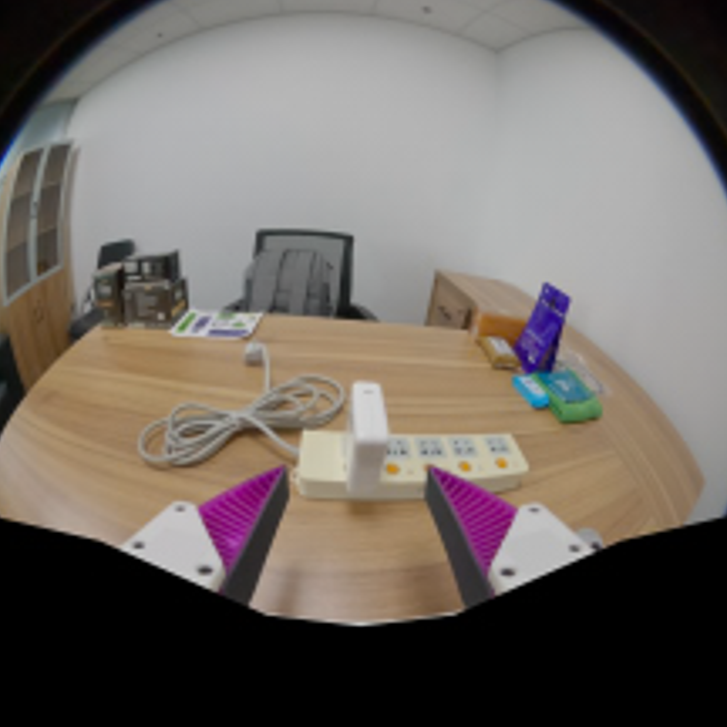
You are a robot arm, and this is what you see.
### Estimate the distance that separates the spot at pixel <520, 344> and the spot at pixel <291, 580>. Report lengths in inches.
Around 25.3 in, point to point.

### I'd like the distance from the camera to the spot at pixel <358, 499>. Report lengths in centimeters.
Approximately 28.4 cm.

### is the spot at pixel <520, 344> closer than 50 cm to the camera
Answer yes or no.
No

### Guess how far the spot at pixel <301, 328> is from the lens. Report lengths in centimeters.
62.6 cm.

